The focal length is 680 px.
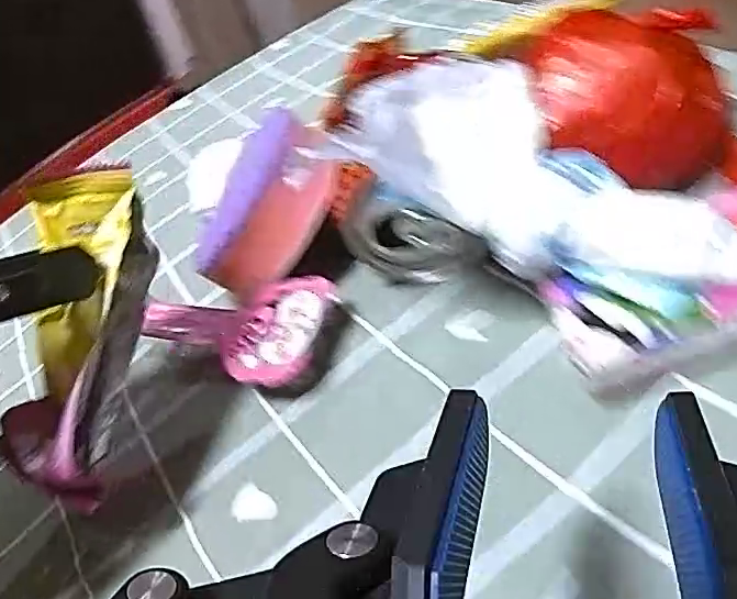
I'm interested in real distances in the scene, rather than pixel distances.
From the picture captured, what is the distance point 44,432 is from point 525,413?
0.167 metres

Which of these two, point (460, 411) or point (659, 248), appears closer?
point (460, 411)

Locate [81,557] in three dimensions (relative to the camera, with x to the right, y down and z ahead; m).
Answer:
(-0.116, 0.097, 0.230)

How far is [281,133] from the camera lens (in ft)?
0.920

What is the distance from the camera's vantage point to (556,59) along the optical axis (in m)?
0.239

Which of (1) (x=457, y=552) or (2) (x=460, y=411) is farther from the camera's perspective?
(2) (x=460, y=411)

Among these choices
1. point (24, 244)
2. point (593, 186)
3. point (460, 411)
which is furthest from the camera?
point (24, 244)

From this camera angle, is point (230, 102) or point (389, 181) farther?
point (230, 102)

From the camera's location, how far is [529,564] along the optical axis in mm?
171

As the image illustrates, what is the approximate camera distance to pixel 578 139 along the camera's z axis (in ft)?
0.756

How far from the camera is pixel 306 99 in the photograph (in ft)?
1.469

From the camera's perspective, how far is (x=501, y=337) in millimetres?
233

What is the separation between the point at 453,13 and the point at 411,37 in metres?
0.042

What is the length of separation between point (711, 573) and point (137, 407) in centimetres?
25.4

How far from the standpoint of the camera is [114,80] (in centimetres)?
210.9

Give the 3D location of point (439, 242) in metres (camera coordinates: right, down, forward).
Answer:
(0.027, -0.022, 0.255)

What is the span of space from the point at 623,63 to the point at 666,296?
0.318 ft

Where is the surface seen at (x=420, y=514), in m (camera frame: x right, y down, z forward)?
(0.006, 0.029, 0.088)

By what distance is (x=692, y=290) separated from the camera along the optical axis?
18.2 cm

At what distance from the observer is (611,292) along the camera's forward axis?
19.1cm

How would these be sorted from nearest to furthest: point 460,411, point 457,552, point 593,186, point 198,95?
1. point 457,552
2. point 460,411
3. point 593,186
4. point 198,95

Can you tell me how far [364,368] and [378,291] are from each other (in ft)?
0.130

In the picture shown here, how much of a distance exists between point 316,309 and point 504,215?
85 mm
